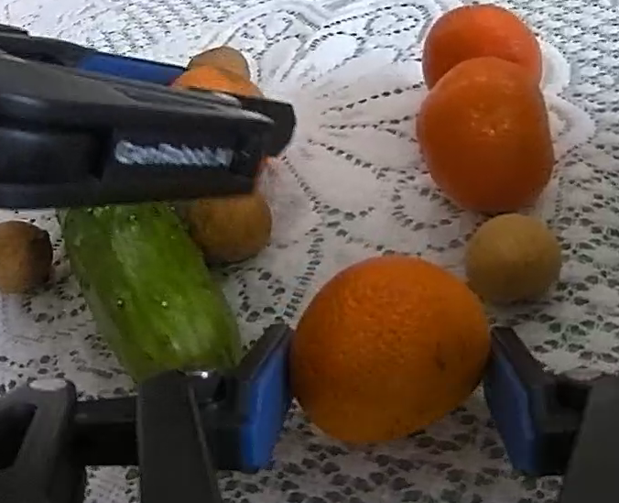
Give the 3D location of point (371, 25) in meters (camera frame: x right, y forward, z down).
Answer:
(0.029, 0.324, -0.111)

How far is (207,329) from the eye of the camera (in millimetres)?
170

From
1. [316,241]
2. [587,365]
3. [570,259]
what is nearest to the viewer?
[587,365]

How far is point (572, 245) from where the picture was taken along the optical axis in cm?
19.1

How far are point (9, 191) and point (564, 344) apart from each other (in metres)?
0.14

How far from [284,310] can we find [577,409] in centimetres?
11.6

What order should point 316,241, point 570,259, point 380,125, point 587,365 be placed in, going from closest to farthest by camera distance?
point 587,365, point 570,259, point 316,241, point 380,125

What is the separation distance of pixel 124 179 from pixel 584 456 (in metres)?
0.09

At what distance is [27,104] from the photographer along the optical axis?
0.349 feet

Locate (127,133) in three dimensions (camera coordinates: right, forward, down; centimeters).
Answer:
(-3.4, 12.4, -2.1)

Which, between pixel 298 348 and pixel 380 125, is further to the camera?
pixel 380 125

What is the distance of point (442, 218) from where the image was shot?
214mm

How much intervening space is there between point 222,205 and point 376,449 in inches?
3.52

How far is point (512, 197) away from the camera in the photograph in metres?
0.19

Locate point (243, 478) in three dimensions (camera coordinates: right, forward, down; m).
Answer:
(-0.017, 0.165, 0.057)

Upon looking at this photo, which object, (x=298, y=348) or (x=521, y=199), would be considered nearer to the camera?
(x=298, y=348)

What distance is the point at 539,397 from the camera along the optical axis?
0.10 meters

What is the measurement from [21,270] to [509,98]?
17.0cm

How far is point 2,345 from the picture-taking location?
220mm

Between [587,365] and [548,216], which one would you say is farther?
[548,216]

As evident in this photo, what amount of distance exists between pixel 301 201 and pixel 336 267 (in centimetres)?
3.6

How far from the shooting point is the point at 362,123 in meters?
0.26

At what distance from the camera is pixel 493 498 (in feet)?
0.48
